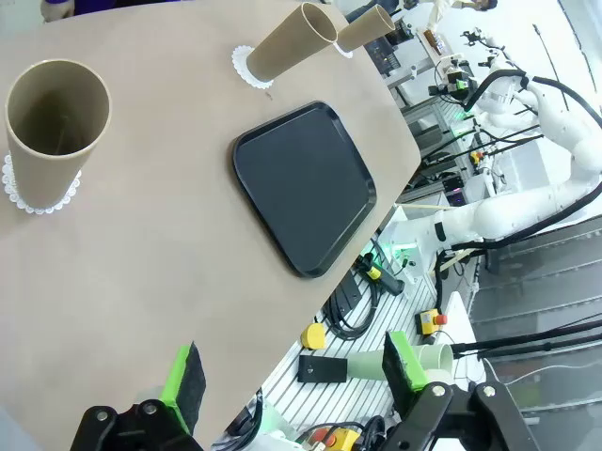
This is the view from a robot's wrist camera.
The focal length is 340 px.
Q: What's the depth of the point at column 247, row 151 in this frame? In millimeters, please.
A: 521
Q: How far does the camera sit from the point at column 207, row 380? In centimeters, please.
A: 38.4
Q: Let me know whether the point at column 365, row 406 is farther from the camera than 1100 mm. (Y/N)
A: N
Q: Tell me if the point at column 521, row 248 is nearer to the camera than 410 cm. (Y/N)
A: Y
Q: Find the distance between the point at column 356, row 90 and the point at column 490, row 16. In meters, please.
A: 2.803
